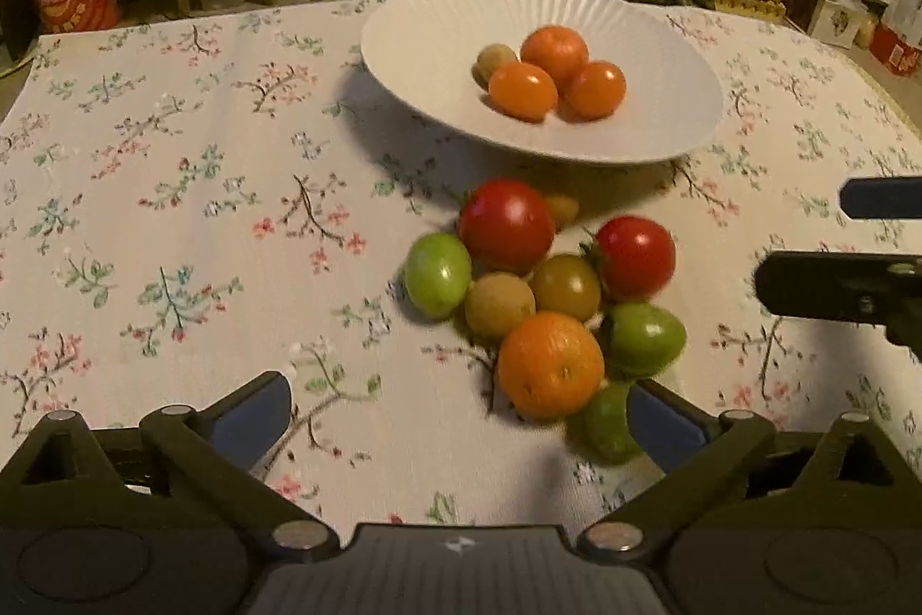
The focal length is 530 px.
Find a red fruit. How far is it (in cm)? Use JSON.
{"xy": [504, 222], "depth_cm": 21.1}
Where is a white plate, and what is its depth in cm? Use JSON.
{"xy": [425, 38], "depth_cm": 30.1}
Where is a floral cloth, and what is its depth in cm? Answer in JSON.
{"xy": [191, 209], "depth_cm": 23.7}
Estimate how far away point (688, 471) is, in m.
0.073
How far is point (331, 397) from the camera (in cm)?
18.7
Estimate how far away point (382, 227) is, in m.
0.239
